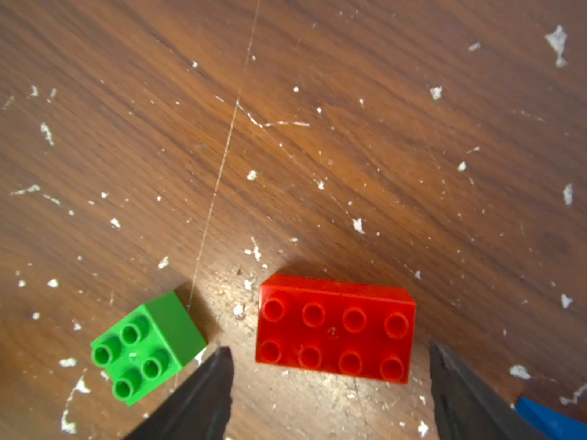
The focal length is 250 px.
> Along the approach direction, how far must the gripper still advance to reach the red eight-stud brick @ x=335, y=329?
9 millimeters
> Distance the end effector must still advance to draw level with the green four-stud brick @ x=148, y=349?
9 millimeters
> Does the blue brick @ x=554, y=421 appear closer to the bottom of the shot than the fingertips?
Yes
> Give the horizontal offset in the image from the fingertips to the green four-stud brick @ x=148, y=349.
Left 77 millimeters
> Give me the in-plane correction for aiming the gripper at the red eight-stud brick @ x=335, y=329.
Right 4 millimeters; up 7 millimeters
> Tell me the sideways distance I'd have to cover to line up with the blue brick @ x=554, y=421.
Right 99 millimeters
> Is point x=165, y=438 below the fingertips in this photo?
Yes
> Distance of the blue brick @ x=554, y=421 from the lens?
106 millimeters
